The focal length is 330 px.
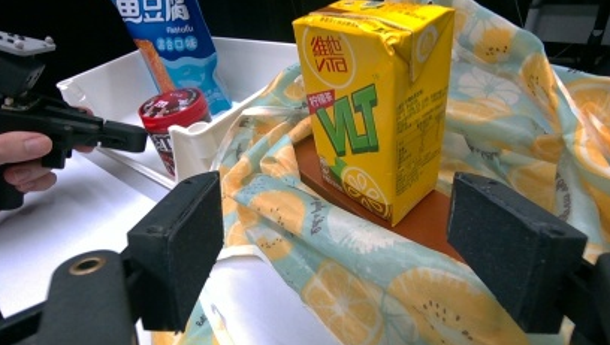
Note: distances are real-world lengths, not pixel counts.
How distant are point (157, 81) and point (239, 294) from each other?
0.337m

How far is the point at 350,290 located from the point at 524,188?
0.138 m

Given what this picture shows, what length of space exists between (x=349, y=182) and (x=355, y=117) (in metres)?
0.048

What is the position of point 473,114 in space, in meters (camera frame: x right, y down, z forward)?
(0.114, -0.040, 0.219)

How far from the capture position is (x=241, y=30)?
1.578m

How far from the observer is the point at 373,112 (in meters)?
0.147

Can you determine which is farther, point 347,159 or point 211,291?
point 211,291

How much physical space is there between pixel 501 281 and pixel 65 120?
14.07 inches

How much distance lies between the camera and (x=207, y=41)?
38.5cm

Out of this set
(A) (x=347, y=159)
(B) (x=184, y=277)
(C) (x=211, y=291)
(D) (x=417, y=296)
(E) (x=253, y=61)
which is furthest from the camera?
(E) (x=253, y=61)

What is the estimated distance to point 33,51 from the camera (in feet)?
0.870

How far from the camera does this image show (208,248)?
83 millimetres

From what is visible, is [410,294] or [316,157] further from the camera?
[316,157]

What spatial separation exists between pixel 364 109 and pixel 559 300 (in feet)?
0.343

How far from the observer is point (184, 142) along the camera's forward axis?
265 millimetres

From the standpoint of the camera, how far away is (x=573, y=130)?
0.488 feet

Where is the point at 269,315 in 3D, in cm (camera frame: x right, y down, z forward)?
(-2.3, 9.4, 21.4)

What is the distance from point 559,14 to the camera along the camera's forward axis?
1323 mm

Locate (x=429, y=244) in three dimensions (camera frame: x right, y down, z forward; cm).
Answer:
(6.7, 3.8, 17.3)

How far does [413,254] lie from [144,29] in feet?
1.391

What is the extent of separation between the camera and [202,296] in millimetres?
231

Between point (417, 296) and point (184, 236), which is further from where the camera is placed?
point (417, 296)

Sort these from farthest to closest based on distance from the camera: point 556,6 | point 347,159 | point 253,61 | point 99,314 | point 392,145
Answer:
point 556,6, point 253,61, point 347,159, point 392,145, point 99,314
